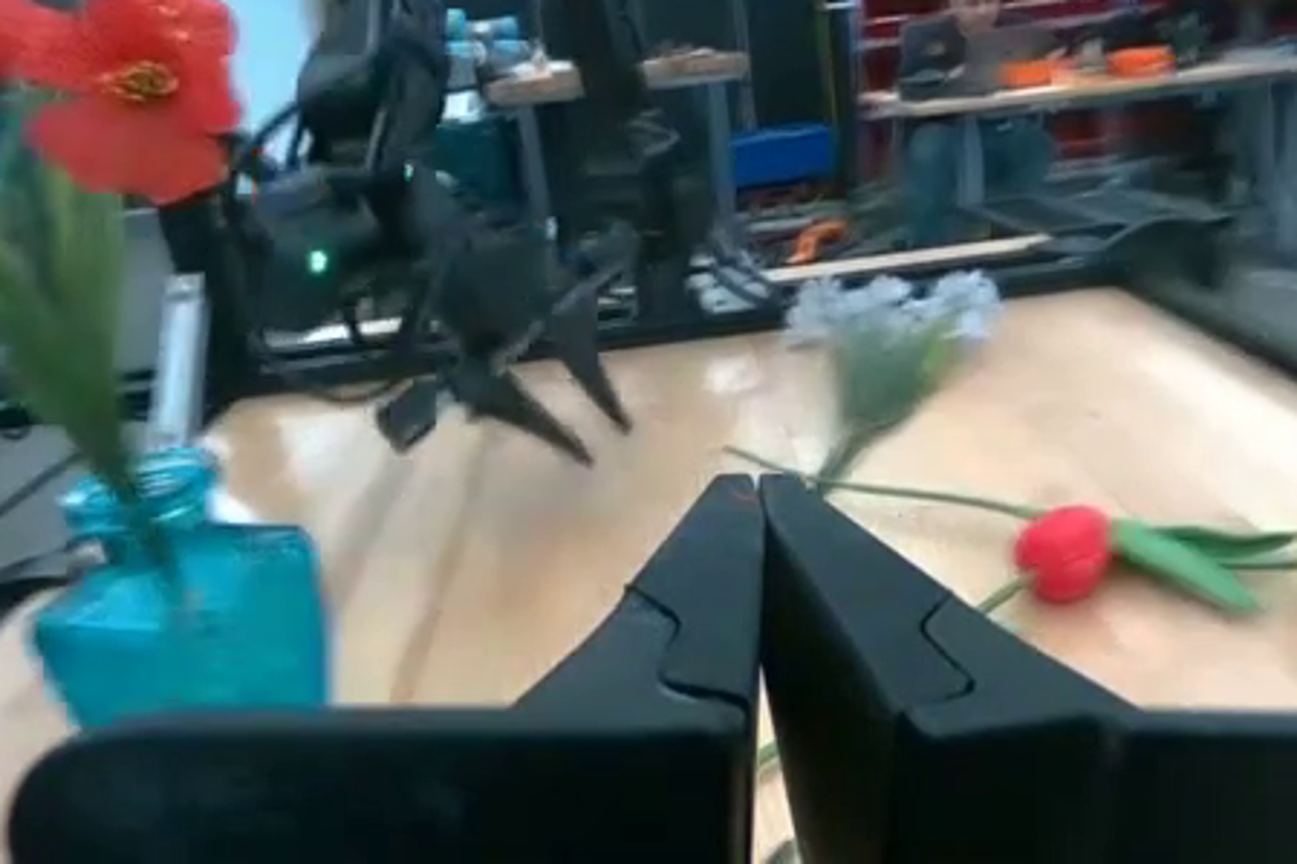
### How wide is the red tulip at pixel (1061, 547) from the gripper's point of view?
roughly 4 centimetres

